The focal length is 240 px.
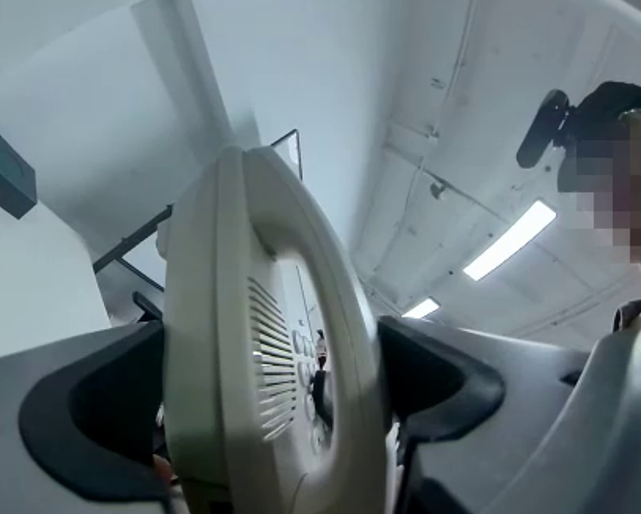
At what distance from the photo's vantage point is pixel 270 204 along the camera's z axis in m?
0.10

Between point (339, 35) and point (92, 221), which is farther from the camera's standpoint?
point (339, 35)

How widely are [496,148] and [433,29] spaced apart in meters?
1.05

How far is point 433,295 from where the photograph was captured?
3.93 m

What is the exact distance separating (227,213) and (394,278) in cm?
441.5

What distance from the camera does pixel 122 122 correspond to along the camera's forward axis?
1.890 feet

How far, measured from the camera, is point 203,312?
94mm

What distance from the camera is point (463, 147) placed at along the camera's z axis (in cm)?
182.0

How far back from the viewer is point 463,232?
2.57m

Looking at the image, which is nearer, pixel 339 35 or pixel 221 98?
pixel 221 98

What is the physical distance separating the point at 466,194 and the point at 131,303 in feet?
9.42

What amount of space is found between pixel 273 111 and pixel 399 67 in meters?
1.34

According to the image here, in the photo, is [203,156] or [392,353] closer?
[392,353]

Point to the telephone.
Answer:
[265,331]

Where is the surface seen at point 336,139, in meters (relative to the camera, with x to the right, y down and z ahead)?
(0.129, -0.801, 1.523)

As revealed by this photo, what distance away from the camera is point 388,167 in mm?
2453

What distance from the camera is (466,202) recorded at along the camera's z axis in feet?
7.37

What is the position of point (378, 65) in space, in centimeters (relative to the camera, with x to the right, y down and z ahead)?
(45.6, -127.8, 131.6)
